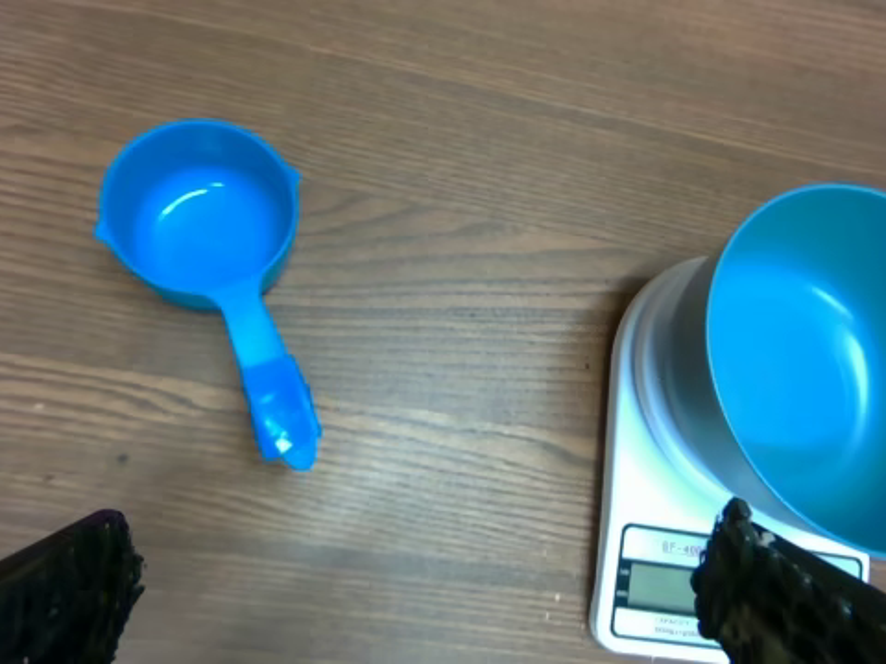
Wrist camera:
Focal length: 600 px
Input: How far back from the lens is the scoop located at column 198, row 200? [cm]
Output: Roughly 32.0 centimetres.
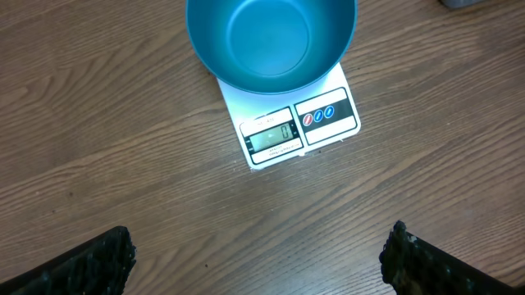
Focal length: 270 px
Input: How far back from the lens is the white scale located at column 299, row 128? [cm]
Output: Roughly 33.7 centimetres.
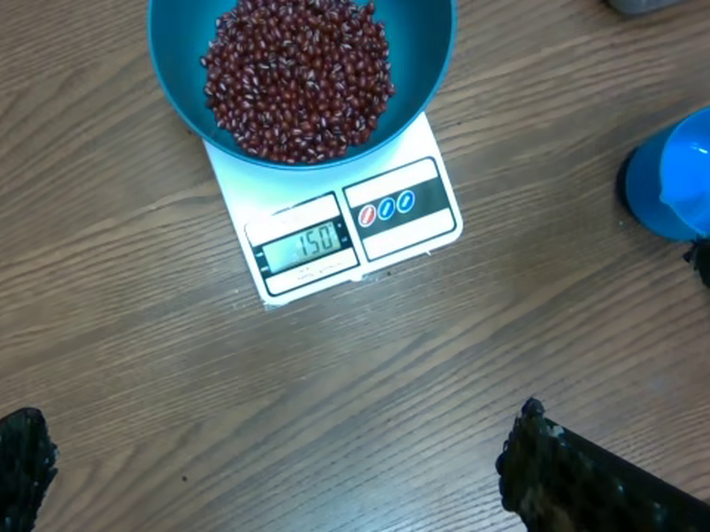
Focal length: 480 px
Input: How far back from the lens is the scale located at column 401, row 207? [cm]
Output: Roughly 33.8 centimetres.
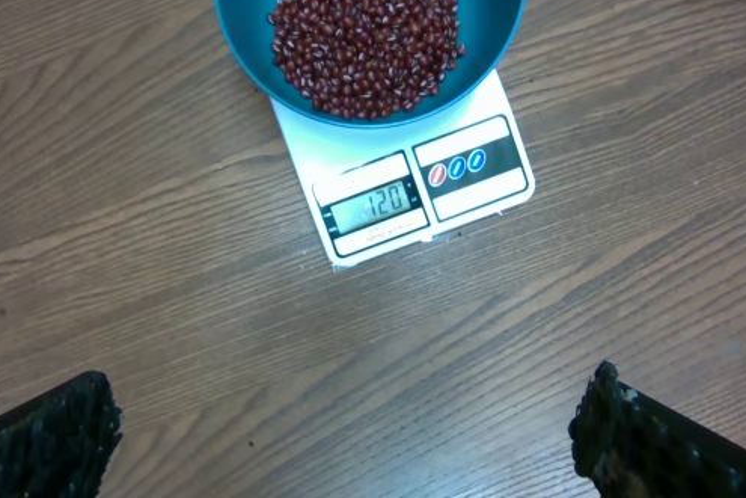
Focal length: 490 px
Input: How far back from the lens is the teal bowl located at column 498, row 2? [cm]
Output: Roughly 28.6 centimetres.
